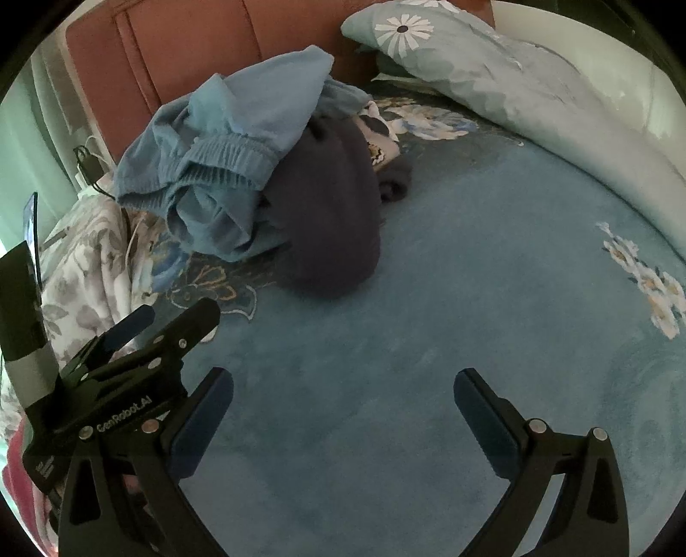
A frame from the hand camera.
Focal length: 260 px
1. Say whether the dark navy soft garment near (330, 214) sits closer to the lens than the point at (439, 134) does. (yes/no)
Yes.
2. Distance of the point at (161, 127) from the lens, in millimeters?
163
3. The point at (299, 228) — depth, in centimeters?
17.5
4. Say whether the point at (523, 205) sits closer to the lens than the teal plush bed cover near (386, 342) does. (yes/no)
No.
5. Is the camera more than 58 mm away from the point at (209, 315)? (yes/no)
Yes.
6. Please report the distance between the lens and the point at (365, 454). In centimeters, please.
13.8
